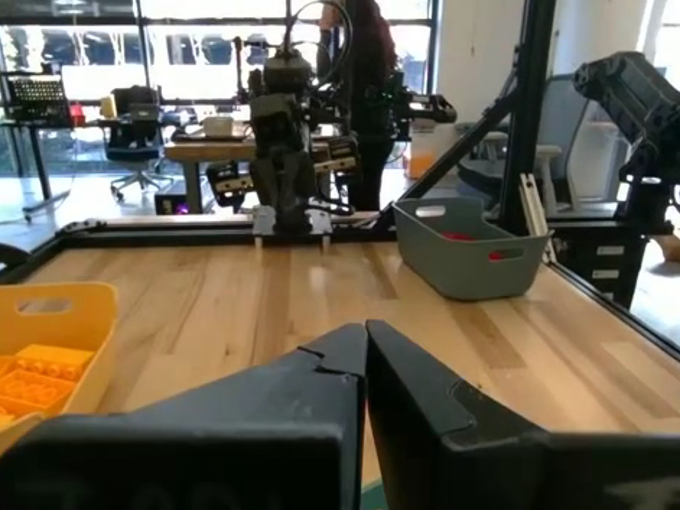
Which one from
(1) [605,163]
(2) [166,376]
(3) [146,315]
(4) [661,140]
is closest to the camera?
(2) [166,376]

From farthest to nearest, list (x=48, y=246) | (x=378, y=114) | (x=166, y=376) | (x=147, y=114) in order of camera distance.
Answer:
(x=147, y=114), (x=378, y=114), (x=48, y=246), (x=166, y=376)

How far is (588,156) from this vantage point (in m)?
3.999

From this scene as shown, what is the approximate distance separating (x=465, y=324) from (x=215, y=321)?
26.9 cm

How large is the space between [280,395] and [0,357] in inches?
16.67

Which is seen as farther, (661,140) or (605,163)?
(605,163)

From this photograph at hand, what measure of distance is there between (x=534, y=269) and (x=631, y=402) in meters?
0.201

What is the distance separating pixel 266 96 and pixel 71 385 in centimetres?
36.4

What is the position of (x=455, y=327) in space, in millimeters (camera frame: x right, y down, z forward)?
(121, 76, 497)

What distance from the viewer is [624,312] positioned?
53.0cm

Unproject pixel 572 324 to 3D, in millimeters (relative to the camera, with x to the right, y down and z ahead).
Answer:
(248, 74, 509)

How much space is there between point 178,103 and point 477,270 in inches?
157.51

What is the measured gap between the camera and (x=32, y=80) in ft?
11.983

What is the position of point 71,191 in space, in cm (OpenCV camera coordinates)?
(-243.1, -57.5, 410.1)

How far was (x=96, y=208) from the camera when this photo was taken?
3.684 metres

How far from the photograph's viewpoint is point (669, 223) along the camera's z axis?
0.799 metres

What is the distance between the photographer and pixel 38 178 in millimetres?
4128

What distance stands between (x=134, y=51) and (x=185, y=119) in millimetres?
779

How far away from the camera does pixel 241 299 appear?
555mm

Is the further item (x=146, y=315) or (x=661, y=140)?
(x=661, y=140)

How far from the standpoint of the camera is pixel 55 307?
1.309 feet

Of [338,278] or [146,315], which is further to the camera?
[338,278]

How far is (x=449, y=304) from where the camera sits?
0.550 meters
